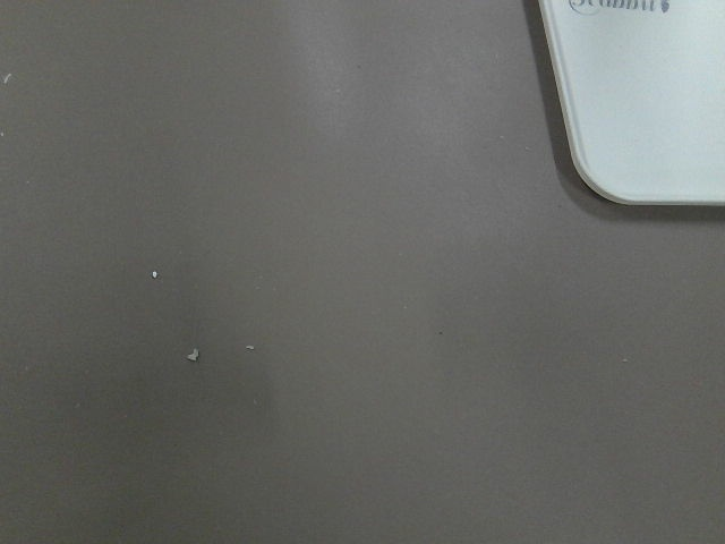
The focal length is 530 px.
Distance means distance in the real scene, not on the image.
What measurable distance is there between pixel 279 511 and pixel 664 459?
0.691 feet

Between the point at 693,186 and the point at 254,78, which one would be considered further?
the point at 693,186

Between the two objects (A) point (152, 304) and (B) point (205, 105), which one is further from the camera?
(B) point (205, 105)

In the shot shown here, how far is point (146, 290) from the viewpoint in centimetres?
27.4

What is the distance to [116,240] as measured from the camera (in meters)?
0.28

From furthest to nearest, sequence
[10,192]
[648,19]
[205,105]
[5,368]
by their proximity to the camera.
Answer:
[648,19] → [205,105] → [10,192] → [5,368]

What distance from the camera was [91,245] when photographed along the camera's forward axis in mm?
277

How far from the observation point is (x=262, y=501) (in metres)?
0.25

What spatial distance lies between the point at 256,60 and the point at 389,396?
22.0cm

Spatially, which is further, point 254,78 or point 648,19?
point 648,19

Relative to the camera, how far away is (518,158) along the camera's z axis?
33.9cm

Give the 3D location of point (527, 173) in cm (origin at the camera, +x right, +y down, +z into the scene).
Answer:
(10.5, -6.4, 33.6)

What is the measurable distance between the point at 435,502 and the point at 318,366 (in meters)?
0.09

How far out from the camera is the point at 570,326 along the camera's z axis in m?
0.31

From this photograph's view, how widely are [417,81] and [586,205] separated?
0.14m

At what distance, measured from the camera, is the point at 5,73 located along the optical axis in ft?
0.98

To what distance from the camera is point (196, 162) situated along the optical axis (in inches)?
11.86

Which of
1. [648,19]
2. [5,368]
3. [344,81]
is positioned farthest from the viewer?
[648,19]

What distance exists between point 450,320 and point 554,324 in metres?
0.06

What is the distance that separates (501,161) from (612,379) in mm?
147

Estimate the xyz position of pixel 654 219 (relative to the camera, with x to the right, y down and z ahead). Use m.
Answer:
(0.189, -0.036, 0.341)

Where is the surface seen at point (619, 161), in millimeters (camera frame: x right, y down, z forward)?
(169, -75, 347)

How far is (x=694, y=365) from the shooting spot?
0.31 m
